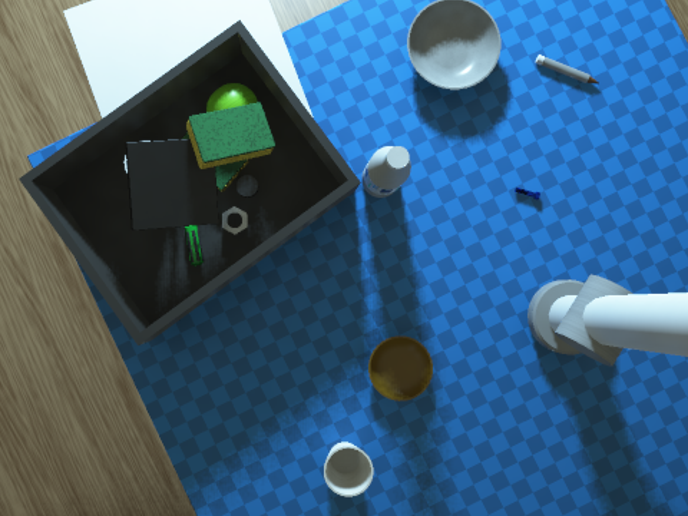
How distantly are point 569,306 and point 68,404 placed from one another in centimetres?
135.5

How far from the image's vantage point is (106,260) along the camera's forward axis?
1.352m

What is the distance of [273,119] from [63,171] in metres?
0.337

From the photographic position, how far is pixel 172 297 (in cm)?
135.7

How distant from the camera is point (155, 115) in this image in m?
1.362

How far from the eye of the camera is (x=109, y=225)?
1355 mm

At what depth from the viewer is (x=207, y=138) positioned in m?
1.226

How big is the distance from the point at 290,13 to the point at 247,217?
100.9 centimetres

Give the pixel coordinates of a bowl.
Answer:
(453, 43)

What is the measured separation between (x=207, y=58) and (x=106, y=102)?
204mm

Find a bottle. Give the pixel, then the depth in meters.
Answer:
[386, 171], 1.205 meters

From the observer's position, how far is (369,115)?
4.556ft

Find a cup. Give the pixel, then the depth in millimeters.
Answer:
(347, 470), 1363 millimeters

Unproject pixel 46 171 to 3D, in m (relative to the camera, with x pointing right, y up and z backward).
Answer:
(-0.436, 0.127, -1.242)

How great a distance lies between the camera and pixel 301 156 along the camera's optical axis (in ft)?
4.517

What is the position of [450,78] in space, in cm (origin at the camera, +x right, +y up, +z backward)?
(17.0, 28.7, -138.8)

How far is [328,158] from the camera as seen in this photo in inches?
50.78
